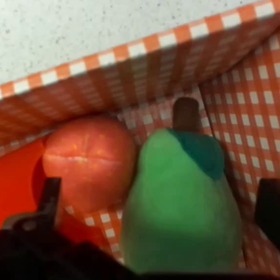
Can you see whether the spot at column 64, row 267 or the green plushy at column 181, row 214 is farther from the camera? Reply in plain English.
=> Looking at the spot at column 64, row 267 and the green plushy at column 181, row 214, the one further back is the green plushy at column 181, row 214.
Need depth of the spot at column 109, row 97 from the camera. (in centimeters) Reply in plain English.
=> Looking through the camera, the spot at column 109, row 97 is about 16.5 centimeters away.
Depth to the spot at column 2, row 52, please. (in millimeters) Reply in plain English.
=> The depth of the spot at column 2, row 52 is 216 millimeters.
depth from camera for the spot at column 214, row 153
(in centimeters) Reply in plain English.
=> From the lens, the spot at column 214, row 153 is about 18.7 centimeters away.
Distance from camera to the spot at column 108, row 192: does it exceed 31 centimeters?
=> no
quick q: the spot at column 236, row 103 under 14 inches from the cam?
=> yes
